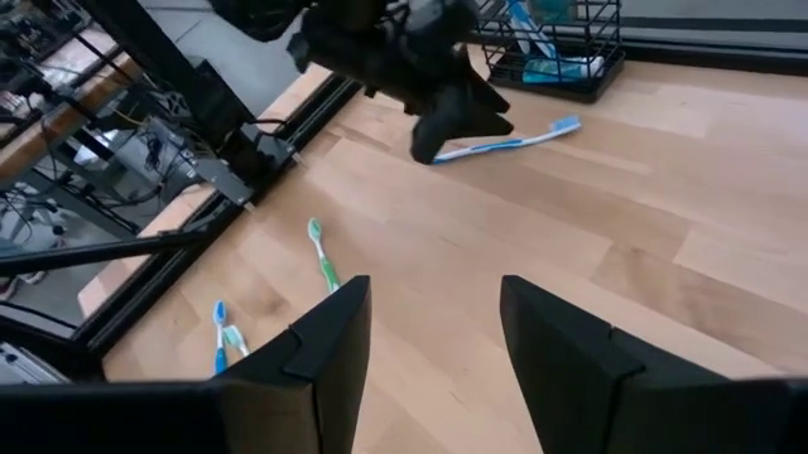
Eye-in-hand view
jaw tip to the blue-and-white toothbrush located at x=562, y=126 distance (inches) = 17
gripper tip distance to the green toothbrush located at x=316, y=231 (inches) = 17
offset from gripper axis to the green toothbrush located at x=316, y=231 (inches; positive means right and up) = [-5, -6]
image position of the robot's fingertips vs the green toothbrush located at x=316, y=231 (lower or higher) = lower
